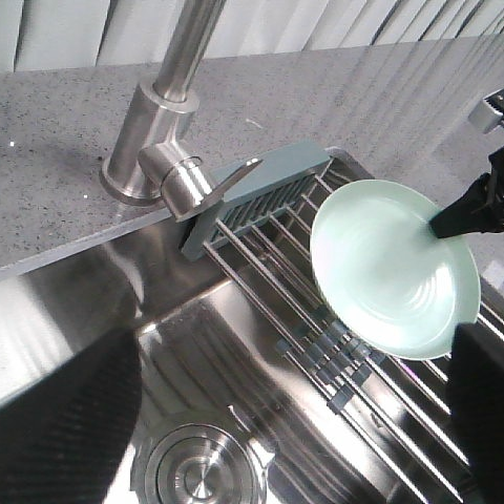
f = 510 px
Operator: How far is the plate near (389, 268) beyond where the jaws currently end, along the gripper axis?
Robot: around 336 millimeters
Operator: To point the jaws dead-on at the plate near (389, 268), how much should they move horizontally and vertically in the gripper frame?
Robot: 91 millimeters to the right, 142 millimeters down
